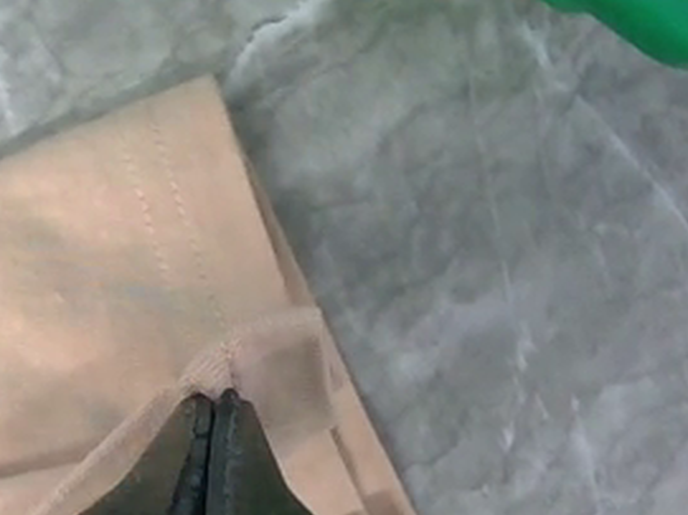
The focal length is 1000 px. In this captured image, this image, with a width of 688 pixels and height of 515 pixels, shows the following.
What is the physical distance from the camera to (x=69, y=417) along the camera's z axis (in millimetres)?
198

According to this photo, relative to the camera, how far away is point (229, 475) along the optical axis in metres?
0.109

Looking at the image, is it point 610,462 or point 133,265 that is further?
point 610,462

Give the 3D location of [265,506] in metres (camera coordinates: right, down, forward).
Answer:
(-0.008, 0.025, 0.100)

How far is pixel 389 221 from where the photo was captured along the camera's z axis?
21.6 centimetres

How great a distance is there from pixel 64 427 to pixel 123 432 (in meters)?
0.013

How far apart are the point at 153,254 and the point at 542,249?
85 millimetres

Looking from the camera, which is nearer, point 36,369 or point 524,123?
point 36,369

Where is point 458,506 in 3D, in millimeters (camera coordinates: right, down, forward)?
(25, 56, 226)

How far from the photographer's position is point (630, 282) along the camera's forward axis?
22.9 cm

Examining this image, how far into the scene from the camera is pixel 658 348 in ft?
0.759

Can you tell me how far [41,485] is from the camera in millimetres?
196

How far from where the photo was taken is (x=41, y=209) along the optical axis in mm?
197

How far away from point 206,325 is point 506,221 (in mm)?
69

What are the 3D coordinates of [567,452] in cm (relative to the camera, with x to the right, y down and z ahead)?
(5.0, 4.4, 23.0)

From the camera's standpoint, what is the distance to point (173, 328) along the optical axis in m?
0.201

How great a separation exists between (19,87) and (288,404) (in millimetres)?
84

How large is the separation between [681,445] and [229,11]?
0.462ft

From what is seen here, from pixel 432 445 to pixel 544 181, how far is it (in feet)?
0.206

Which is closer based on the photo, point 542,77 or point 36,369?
point 36,369

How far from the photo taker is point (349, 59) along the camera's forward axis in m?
0.211
